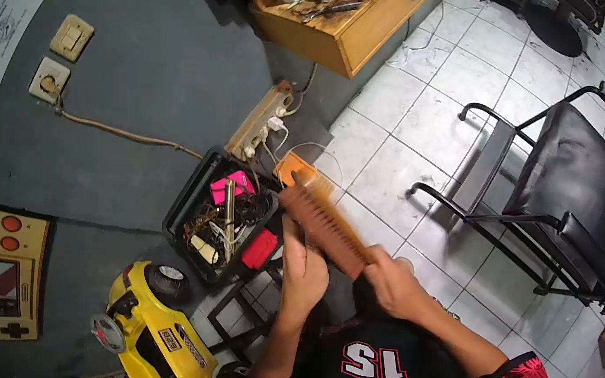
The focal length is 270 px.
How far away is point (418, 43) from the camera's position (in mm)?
1352

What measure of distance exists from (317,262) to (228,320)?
1439mm

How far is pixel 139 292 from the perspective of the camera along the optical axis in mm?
711

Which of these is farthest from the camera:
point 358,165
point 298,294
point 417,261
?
point 358,165

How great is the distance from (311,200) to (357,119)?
127.0 centimetres

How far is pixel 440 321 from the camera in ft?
0.974

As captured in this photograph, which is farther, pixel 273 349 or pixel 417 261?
pixel 417 261

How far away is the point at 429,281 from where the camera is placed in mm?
1108

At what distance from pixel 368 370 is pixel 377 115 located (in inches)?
52.67

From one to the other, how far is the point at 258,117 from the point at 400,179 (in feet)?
2.557

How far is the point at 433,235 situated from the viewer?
115.2cm

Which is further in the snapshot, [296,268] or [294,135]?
[294,135]

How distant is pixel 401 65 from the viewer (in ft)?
4.558

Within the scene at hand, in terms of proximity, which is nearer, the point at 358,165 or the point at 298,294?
the point at 298,294

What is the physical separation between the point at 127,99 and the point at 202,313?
1.353 m

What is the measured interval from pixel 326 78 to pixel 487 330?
1540mm

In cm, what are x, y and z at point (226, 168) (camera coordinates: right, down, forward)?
(-26.4, -6.9, 89.6)

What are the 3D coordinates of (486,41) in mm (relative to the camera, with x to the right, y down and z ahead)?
(1152, -941, 1189)

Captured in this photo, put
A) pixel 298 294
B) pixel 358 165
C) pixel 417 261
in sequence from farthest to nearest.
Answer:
pixel 358 165 → pixel 417 261 → pixel 298 294

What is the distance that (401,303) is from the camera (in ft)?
1.001

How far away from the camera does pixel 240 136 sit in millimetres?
886

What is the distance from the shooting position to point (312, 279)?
0.284 metres

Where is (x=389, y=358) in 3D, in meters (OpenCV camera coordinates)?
(0.112, 0.224, 0.284)
